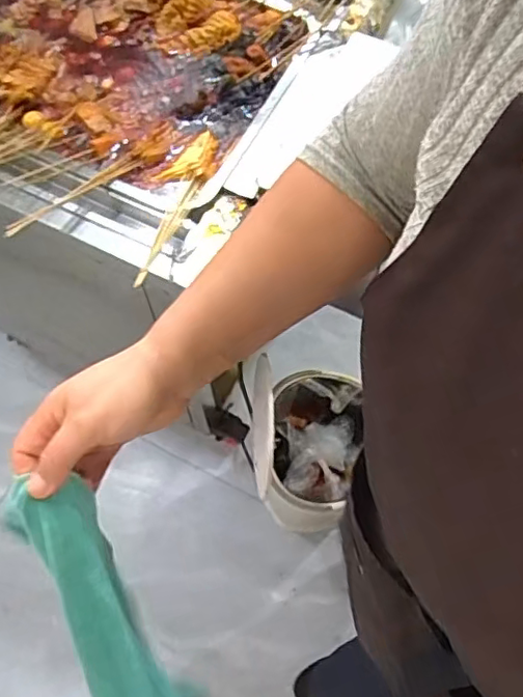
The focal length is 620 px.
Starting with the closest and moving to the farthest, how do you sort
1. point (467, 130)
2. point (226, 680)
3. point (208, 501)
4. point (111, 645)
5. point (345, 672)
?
point (467, 130) < point (111, 645) < point (345, 672) < point (226, 680) < point (208, 501)

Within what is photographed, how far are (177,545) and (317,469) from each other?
1.336 feet

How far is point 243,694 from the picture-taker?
4.131 feet

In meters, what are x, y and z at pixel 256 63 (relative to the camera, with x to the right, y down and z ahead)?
(-0.005, -0.399, 0.859)

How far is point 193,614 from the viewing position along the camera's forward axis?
51.55 inches

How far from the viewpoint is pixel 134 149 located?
797mm

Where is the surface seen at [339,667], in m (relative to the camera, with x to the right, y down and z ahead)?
(0.140, 0.563, 1.090)

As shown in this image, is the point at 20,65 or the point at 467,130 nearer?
the point at 467,130

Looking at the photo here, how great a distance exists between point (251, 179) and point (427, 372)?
0.543 metres

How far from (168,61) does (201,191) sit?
0.249 metres

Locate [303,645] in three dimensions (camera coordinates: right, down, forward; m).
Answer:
(0.090, 0.624, 1.299)

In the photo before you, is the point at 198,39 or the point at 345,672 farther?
the point at 345,672

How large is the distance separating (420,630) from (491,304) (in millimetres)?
308

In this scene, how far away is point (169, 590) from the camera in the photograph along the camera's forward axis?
52.09 inches

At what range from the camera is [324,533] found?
1379 millimetres

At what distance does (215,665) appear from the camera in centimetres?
128.1

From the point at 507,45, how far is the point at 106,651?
0.416 m

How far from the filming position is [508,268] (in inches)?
9.10

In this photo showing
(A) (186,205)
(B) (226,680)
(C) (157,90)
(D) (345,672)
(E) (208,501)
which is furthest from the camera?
(E) (208,501)

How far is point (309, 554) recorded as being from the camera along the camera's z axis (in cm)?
136.5

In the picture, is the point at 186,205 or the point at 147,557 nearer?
the point at 186,205

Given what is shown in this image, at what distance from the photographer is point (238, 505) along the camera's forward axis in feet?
4.625

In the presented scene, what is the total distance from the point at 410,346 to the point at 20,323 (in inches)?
50.73
